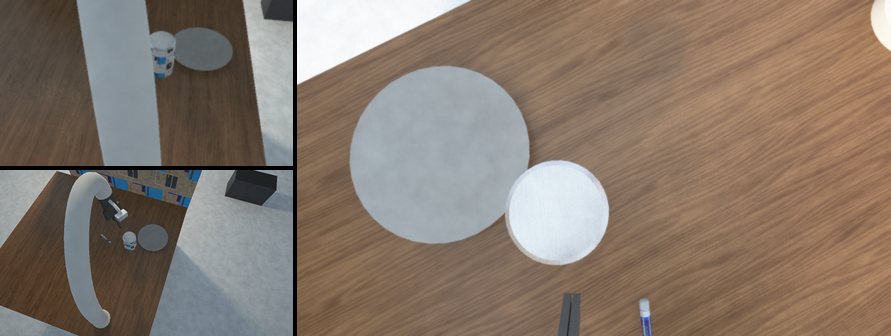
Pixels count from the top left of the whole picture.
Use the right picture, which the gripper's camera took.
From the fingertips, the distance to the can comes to 3.0 inches.
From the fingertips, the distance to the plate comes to 9.8 inches.
